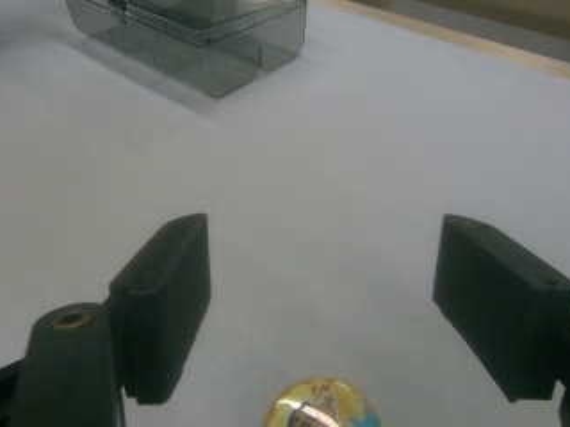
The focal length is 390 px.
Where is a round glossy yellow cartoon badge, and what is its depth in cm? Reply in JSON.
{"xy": [321, 402], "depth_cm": 14.5}
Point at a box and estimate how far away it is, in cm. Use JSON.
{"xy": [209, 40], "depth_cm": 27.4}
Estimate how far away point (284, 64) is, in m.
0.349
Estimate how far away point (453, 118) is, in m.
0.299
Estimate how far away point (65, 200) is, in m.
0.220
